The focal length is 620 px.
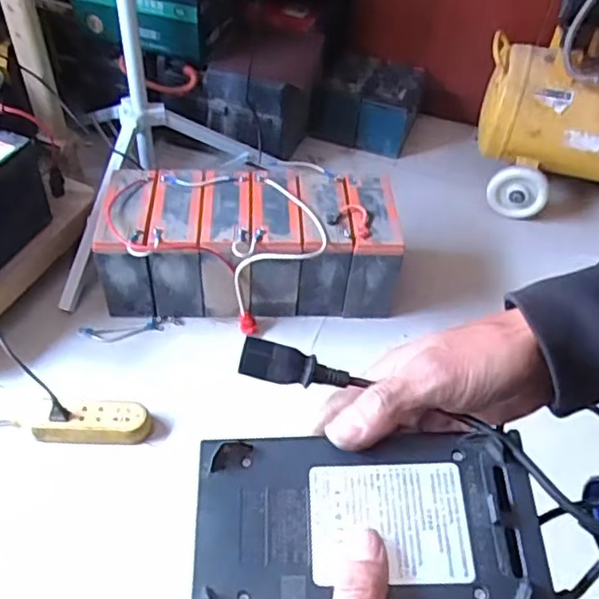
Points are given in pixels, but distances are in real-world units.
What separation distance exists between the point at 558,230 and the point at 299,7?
690 mm

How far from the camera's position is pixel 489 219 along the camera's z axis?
123.5 cm

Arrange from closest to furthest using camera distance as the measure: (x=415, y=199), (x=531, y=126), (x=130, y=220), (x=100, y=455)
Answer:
1. (x=100, y=455)
2. (x=130, y=220)
3. (x=531, y=126)
4. (x=415, y=199)

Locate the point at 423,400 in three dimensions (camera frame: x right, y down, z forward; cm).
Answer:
(6.4, 5.3, 32.4)

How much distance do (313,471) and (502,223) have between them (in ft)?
3.296

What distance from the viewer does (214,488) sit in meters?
0.331

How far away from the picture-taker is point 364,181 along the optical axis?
3.380 ft

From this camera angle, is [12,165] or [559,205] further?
[559,205]

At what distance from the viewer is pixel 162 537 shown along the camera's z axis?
33.60 inches

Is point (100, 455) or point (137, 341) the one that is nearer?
point (100, 455)

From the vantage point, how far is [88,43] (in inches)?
47.70

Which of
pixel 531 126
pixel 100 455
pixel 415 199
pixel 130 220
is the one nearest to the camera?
pixel 100 455

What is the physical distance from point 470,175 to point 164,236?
70.6cm

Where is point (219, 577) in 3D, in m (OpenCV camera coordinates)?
(-0.040, 0.139, 0.309)

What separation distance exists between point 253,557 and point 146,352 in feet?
2.258

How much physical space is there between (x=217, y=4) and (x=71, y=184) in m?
0.420

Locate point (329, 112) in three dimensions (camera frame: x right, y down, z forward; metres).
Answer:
(0.062, -0.394, 1.313)

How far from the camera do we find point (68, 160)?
112.9cm

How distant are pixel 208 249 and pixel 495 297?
524 millimetres

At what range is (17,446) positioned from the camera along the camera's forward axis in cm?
82.7

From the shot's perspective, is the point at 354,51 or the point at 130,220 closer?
the point at 130,220

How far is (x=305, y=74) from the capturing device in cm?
132.9

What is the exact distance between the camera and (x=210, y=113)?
4.020 feet
